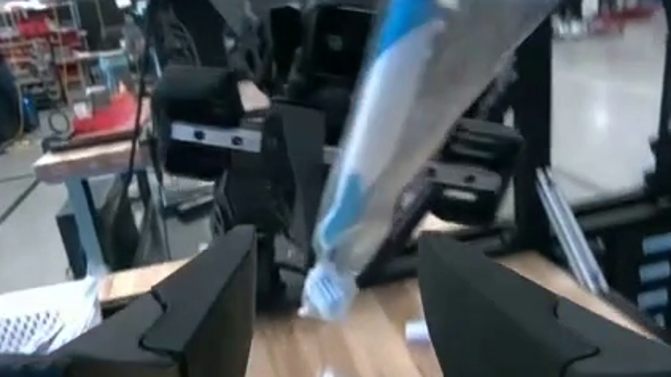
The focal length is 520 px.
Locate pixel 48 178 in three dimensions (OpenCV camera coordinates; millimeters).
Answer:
(-837, -27, 1430)

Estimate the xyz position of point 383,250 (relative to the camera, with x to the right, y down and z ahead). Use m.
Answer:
(0.058, 0.076, 0.647)

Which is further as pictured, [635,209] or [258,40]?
[635,209]

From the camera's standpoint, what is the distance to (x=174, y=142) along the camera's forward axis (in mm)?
266

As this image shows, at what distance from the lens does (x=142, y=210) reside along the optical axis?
243.3 centimetres

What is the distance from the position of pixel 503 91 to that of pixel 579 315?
58.1 cm

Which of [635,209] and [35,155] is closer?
[635,209]

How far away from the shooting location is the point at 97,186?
1.62 meters

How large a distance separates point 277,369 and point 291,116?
35.8 cm

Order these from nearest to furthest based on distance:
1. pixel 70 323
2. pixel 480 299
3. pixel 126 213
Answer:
pixel 480 299 < pixel 70 323 < pixel 126 213

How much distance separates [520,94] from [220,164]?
1.484 feet

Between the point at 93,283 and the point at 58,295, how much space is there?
0.04 m

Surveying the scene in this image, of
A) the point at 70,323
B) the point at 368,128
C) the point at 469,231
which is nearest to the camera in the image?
the point at 368,128

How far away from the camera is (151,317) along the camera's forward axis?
67 millimetres

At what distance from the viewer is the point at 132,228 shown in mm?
2233

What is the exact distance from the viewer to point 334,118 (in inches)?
10.50

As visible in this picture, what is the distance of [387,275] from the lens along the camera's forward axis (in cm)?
65.9

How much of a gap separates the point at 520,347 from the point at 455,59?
0.212ft

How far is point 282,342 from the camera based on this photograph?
57.1 cm

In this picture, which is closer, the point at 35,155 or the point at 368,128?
the point at 368,128

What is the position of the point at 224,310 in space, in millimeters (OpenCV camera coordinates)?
(-16, 18, 75)

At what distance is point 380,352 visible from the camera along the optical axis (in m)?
0.54

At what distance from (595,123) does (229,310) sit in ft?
13.75
